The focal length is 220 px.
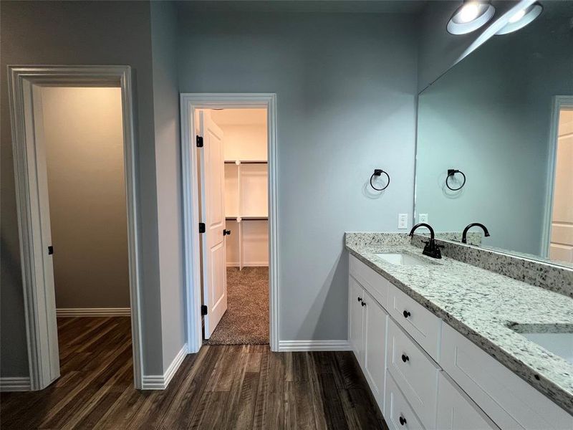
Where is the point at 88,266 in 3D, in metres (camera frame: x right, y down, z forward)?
(-2.18, 0.56, 2.43)

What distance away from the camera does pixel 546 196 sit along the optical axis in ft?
3.30

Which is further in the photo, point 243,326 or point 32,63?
point 243,326

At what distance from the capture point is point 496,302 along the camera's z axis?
0.82 meters

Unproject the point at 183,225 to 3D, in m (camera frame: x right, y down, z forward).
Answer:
(-0.86, 0.09, 1.83)

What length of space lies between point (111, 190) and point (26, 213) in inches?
39.2

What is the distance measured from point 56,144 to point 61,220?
797mm

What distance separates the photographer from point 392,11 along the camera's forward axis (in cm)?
177

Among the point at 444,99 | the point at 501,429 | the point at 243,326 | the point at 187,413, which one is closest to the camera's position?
the point at 501,429

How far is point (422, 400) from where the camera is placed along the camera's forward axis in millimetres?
883

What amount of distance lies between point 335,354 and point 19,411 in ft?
6.92

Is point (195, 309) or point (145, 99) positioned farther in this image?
point (195, 309)

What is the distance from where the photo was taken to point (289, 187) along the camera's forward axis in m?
1.84

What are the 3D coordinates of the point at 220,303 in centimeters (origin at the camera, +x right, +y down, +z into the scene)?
(-70, 93, 233)

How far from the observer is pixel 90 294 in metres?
2.45

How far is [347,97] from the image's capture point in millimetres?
1824

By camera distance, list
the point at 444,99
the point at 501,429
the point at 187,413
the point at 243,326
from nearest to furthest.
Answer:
the point at 501,429
the point at 187,413
the point at 444,99
the point at 243,326

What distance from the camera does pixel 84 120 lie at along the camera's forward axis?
230 cm

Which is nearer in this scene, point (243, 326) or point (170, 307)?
point (170, 307)

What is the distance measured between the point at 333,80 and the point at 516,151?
1307mm

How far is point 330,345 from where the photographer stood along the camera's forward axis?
190 cm

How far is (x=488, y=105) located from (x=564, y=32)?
408 mm

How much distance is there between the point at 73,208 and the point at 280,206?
90.7 inches
